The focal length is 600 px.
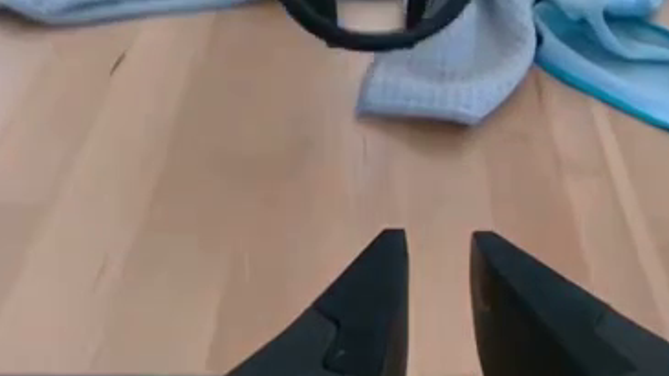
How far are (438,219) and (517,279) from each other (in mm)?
242

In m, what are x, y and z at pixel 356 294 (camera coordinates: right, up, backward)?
(0.003, -0.015, -0.083)

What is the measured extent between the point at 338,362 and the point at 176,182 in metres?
0.280

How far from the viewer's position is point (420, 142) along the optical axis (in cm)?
36.8

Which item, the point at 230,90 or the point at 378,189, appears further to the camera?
the point at 230,90

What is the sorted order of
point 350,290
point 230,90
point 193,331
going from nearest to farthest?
point 350,290 → point 193,331 → point 230,90

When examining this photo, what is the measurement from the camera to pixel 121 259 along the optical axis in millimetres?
295

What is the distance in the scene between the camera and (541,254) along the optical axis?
31.7 centimetres

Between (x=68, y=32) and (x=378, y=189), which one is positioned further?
(x=68, y=32)

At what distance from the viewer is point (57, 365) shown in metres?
0.257

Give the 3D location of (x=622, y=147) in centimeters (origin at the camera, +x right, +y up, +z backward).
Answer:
(19.1, 2.7, -38.1)

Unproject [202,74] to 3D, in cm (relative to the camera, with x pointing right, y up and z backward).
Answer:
(-8.6, 7.5, -39.6)

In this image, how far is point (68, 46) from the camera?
0.405 m

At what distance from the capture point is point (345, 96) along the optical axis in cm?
39.3

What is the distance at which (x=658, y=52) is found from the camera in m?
0.439

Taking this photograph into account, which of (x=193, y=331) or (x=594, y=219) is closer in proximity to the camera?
(x=193, y=331)

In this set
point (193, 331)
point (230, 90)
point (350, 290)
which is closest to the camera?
point (350, 290)

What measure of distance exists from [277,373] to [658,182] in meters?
0.366

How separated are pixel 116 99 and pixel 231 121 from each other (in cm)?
7.2

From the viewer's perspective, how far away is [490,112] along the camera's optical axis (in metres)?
0.393

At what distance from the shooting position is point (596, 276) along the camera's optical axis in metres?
0.309

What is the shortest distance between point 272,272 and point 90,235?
91 mm

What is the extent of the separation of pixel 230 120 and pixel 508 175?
17.3cm
